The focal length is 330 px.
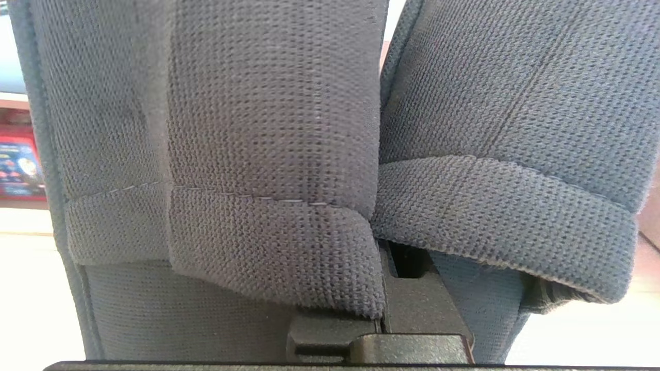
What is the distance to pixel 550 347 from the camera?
811 millimetres

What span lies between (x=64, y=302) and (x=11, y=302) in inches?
4.19

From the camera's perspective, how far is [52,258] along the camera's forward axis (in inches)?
32.94

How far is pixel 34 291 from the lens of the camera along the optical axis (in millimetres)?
766

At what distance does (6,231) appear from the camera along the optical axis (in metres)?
0.81

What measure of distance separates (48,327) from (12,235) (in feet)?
0.92

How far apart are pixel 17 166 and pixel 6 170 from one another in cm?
3.1

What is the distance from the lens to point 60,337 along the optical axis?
2.288 ft

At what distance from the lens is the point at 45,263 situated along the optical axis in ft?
2.71

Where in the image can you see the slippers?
(268,155)

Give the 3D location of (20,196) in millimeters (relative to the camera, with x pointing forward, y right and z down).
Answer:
(866, -822, 27)

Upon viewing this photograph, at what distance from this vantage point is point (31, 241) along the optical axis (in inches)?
32.53

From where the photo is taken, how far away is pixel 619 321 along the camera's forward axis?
0.89 m

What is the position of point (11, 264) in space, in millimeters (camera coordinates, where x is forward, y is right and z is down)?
(811, -792, 194)
